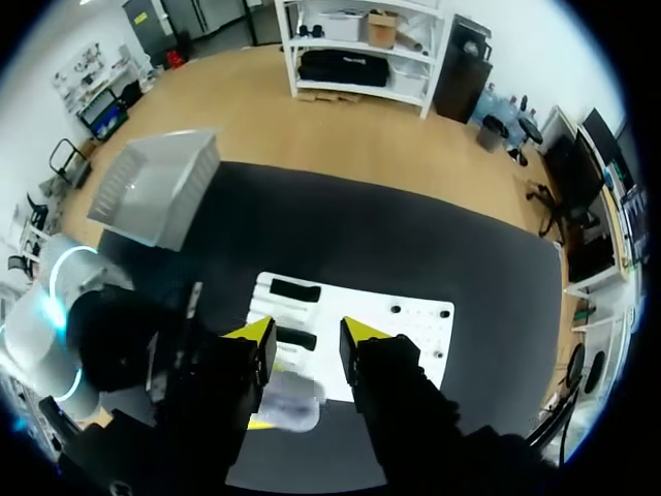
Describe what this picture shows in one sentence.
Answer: A wide-angle view shows a gripper with yellow-tipped fingers over a white board on a dark table, with a white basket nearby and shelves and a desk in the room behind.
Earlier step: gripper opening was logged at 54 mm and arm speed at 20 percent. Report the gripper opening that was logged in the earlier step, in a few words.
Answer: 54 mm
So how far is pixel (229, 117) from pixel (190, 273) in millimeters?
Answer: Approximately 1798 mm.
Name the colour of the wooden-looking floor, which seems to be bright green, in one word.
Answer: Tan
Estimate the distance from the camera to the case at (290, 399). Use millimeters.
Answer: Approximately 97 mm.
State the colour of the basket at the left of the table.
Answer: White
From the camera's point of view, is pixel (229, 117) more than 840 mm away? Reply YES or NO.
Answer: YES.
